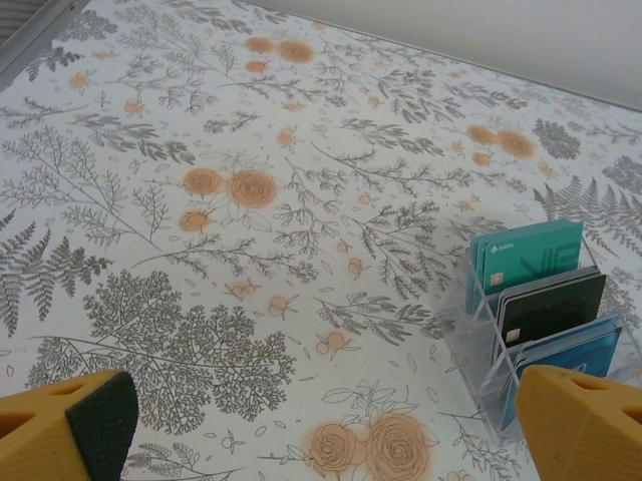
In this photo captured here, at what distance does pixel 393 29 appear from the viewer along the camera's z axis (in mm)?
530

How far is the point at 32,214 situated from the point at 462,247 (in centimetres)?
33.8

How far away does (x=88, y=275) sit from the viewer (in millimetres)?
268

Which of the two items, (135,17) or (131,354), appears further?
(135,17)

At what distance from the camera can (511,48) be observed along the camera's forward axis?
52.8 cm

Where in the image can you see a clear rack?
(479,346)

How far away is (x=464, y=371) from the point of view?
0.28 meters

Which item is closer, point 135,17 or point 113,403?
point 113,403

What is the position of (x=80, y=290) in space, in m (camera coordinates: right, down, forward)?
(-0.158, 0.033, 0.262)

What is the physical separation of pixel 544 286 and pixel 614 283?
15.2 centimetres

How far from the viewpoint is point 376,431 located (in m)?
0.25

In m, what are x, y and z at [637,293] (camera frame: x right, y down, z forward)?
(0.286, 0.047, 0.349)

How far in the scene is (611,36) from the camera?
496 millimetres

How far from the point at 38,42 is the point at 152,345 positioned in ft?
1.10

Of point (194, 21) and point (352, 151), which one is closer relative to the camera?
point (352, 151)

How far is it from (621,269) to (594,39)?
32.7 centimetres

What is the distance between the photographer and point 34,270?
26.3cm

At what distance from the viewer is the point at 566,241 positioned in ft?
0.91
